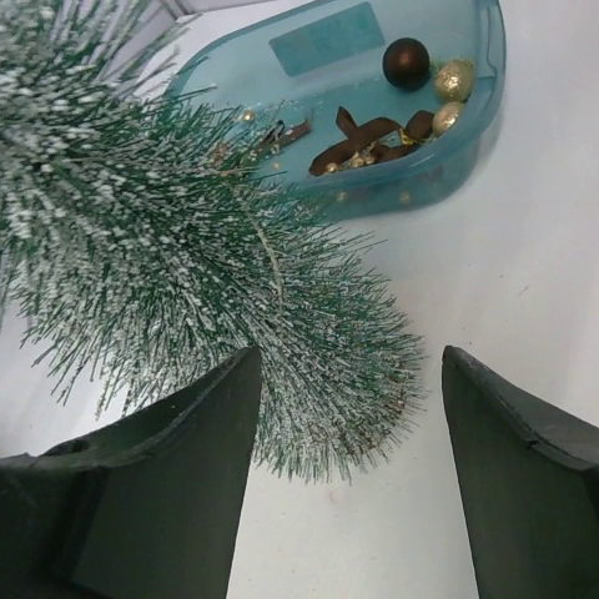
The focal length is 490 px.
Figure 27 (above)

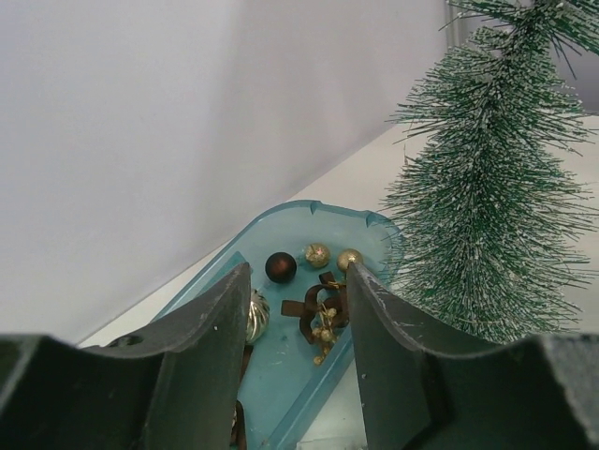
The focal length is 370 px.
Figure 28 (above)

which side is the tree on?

right

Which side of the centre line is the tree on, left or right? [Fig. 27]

left

